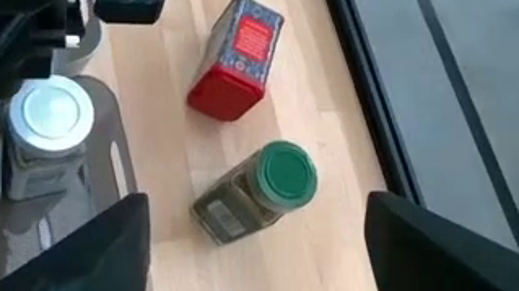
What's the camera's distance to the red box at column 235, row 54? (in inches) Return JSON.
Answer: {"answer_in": 16.0}
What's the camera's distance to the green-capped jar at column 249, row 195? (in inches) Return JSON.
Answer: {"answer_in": 13.5}
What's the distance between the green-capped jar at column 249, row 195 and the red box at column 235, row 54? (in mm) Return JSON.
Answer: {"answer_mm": 119}
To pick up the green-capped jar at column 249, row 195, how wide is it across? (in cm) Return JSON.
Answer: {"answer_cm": 4.4}
